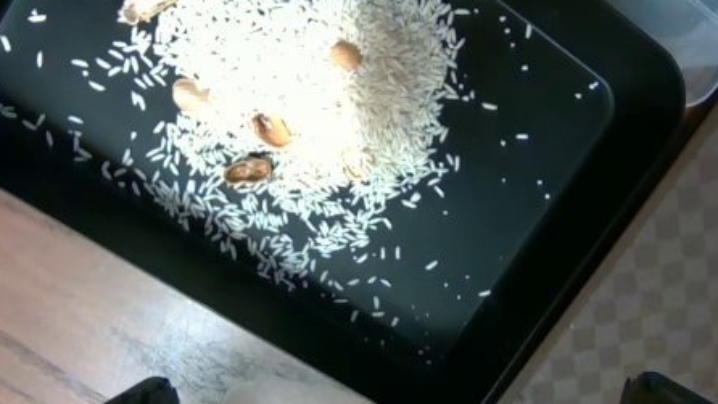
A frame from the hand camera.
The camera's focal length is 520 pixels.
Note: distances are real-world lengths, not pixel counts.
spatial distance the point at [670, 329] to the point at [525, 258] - 9 cm
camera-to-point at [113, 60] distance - 24 cm
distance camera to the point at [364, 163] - 24 cm
